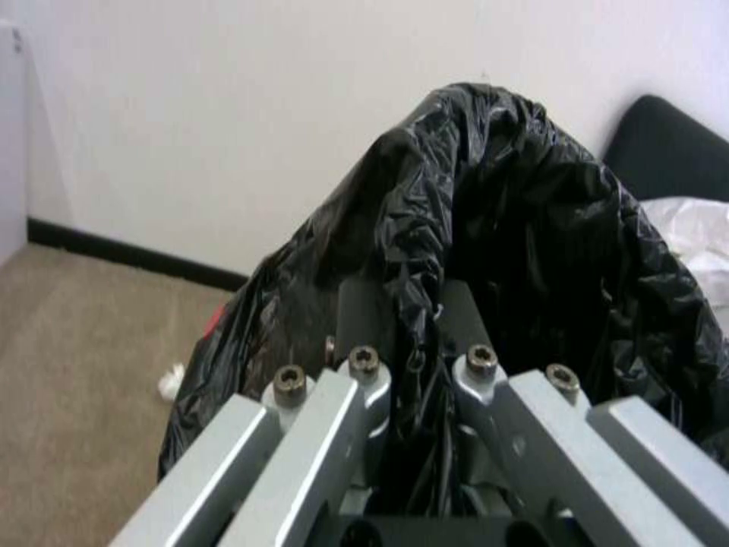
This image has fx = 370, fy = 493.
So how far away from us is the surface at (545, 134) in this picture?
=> ~176 millimeters.
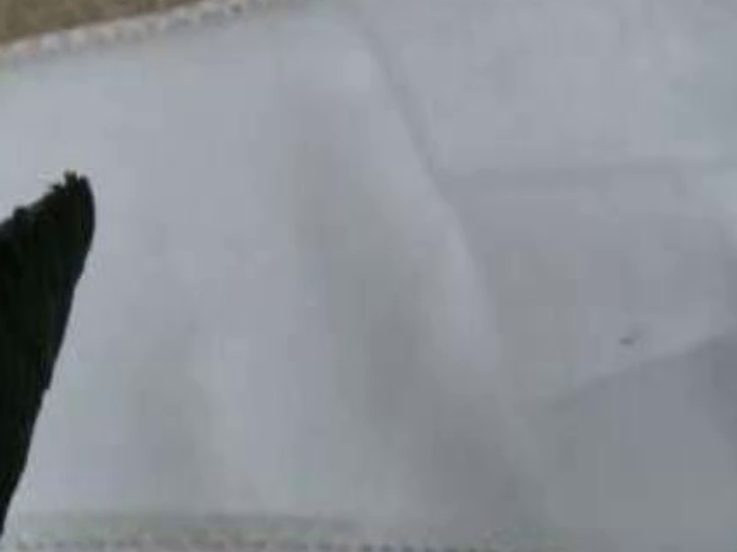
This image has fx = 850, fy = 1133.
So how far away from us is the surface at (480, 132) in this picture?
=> ~171 millimeters.
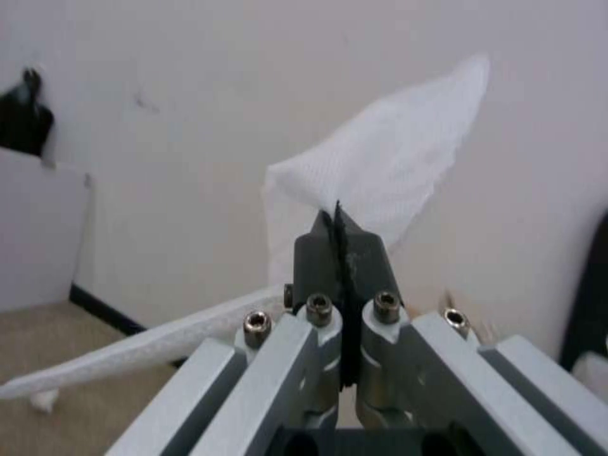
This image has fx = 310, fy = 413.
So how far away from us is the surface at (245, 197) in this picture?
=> ~1034 millimeters.
